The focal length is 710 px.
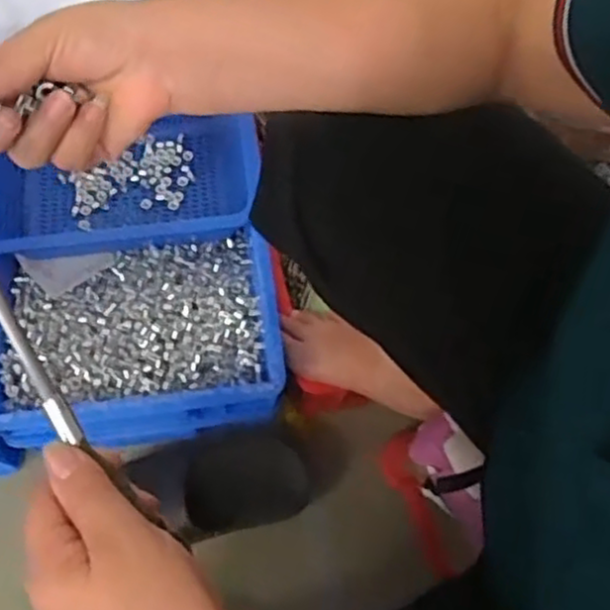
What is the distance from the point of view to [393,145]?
48.4 cm

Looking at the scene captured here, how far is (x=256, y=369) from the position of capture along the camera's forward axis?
0.735m

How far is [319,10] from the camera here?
1.203 feet

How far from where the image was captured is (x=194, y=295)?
30.12 inches

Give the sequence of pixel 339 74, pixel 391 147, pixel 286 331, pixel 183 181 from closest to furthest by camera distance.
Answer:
pixel 339 74 → pixel 391 147 → pixel 286 331 → pixel 183 181

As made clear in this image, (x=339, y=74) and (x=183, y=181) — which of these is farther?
(x=183, y=181)

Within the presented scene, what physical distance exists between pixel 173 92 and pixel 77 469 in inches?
7.83

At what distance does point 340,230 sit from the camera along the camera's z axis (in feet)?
1.635

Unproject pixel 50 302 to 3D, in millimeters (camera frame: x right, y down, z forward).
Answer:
(-278, -3, 759)

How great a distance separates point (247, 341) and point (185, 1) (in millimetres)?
426

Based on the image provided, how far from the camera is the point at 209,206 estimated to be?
0.833 m

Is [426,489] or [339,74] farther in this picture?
[426,489]

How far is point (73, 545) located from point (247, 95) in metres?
0.242

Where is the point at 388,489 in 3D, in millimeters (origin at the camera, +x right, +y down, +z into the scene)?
(97, 216, 872)

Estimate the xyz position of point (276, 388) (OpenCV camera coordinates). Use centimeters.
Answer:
(-2.8, 7.9, 68.9)

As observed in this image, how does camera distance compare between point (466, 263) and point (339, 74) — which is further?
point (466, 263)

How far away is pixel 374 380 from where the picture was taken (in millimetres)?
736

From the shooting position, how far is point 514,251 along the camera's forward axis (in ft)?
1.625

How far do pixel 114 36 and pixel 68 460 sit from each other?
213 millimetres

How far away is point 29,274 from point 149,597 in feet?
1.819

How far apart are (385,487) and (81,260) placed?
44.6cm

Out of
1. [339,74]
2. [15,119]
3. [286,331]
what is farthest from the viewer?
[286,331]

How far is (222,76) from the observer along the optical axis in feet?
1.210
